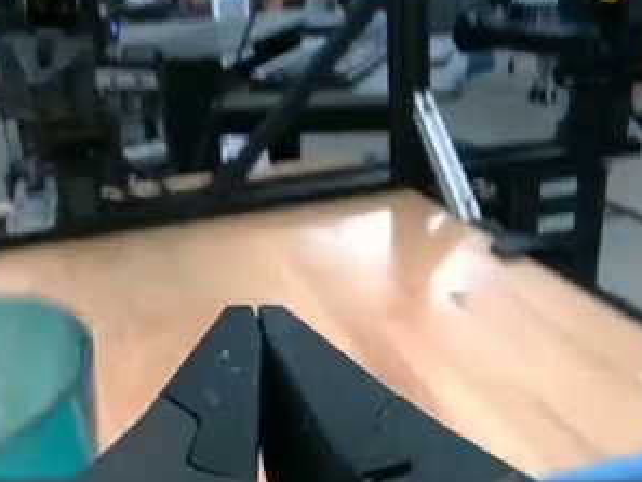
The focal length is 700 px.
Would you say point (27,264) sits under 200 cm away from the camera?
Yes.
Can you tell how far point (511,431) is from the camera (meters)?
The depth is 0.41 m.
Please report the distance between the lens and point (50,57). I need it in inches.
I'd estimate 20 in.
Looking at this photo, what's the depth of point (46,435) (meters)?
Depth: 0.15 m.
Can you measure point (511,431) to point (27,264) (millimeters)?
roughly 469 mm
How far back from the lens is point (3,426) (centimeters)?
Depth: 20 cm.
